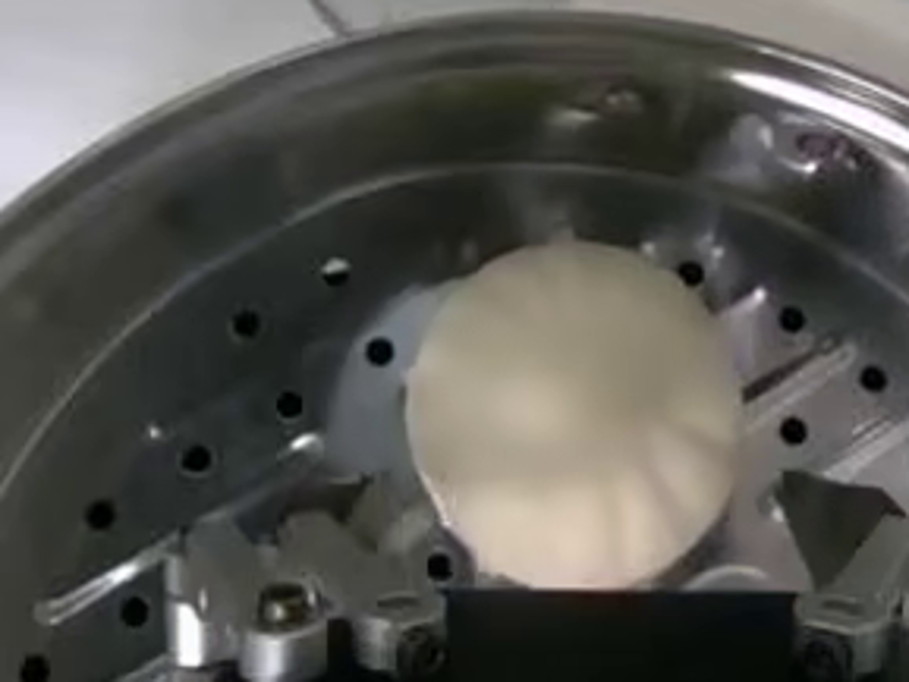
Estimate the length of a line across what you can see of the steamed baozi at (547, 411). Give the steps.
Physical span: about 7.6 cm
Edge pixels: (402, 392), (739, 437)
Span in pixels = sqrt((739 - 402)^2 + (437 - 392)^2) = 340 px
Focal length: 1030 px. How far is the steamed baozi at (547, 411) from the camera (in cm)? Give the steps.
Depth = focal length * physical span / span in pixels = 1030 * 7.6 / 340 = 23.0 cm
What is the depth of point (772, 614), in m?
0.158
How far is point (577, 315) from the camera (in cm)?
22.5
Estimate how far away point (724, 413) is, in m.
0.226
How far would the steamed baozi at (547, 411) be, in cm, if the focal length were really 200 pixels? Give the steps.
Depth = focal length * physical span / span in pixels = 200 * 7.6 / 340 = 4.5 cm
